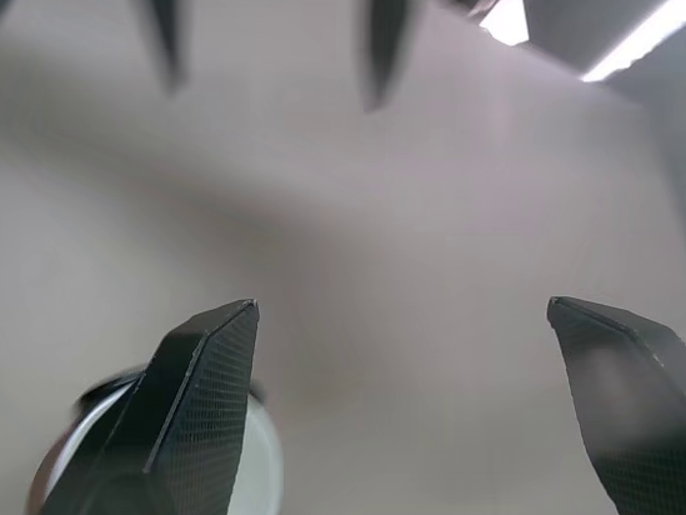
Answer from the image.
Point <572, 300> is how far from the camera?
Answer:
Around 9.5 centimeters
Work out how far point <675, 371> is from the camera's viewpoint.
Answer:
Around 6.5 centimeters
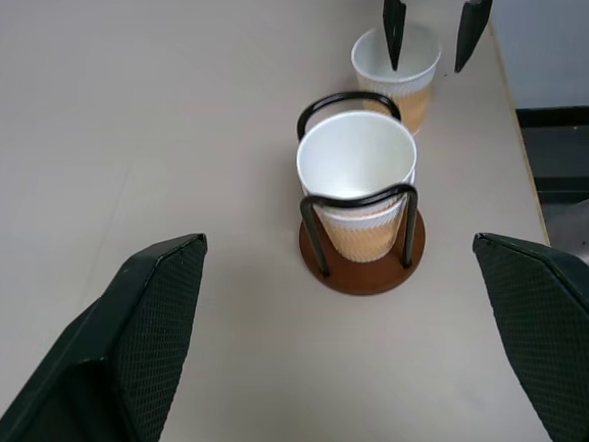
The table near <125, 123> is how far from the camera?
Answer:
Around 47.2 centimeters
Work out how far point <361, 142> is from the camera's viewpoint.
Answer:
Around 27.9 centimeters
